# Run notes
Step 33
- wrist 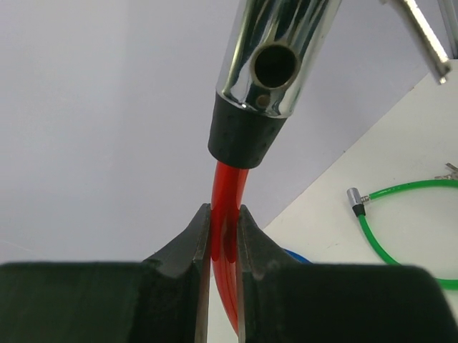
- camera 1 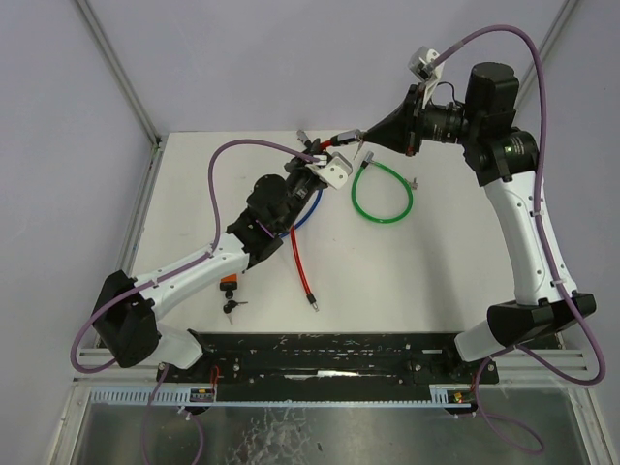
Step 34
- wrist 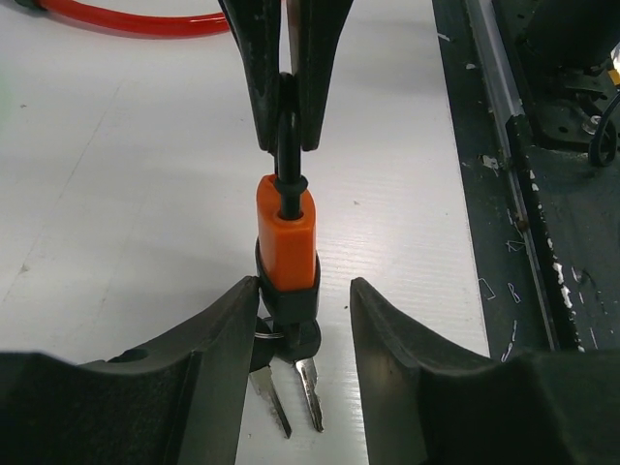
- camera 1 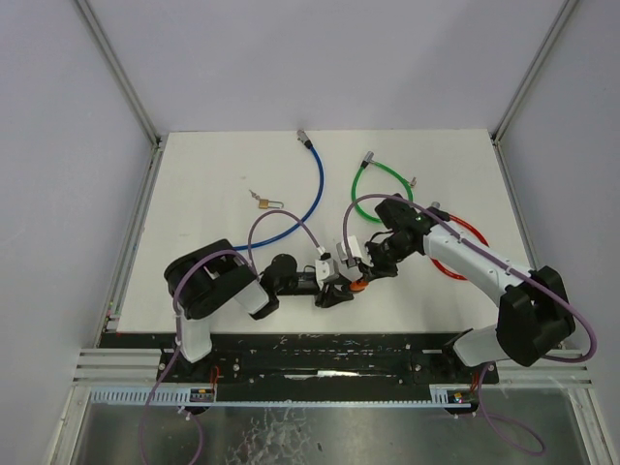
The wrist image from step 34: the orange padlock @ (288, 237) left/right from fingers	0.4 cm left
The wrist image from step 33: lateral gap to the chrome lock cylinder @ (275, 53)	1.5 cm right
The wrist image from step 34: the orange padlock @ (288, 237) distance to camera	12.1 cm
